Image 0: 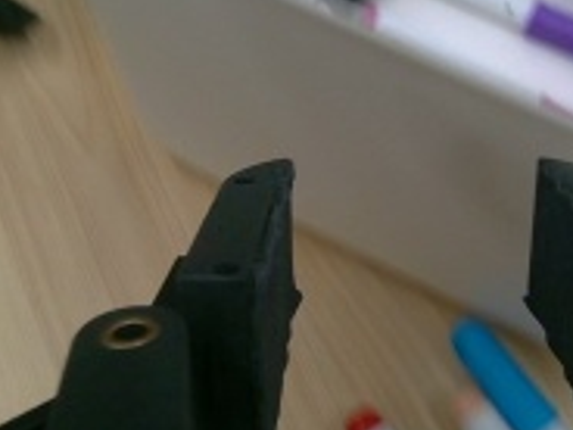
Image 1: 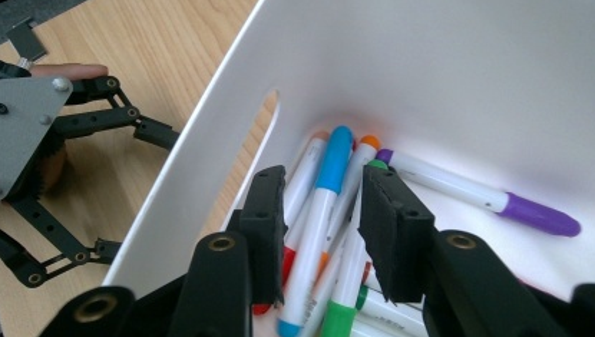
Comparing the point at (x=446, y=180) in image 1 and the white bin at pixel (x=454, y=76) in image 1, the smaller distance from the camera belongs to the white bin at pixel (x=454, y=76) in image 1.
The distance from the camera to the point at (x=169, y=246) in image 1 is 9.5 centimeters.
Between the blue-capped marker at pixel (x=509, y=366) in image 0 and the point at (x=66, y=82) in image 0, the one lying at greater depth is the point at (x=66, y=82) in image 0.
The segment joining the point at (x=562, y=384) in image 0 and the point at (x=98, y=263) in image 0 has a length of 18.5 centimeters.
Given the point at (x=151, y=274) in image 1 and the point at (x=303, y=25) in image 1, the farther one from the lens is the point at (x=303, y=25) in image 1.
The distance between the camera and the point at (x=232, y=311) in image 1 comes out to 5.0 centimeters.
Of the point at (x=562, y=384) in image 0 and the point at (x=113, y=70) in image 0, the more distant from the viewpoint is the point at (x=113, y=70) in image 0.
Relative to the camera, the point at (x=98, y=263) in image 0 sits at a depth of 27.6 centimeters.
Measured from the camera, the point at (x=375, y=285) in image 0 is 27.1 centimeters away.
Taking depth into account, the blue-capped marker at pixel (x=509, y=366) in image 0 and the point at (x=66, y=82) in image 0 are 22.3 centimeters apart.
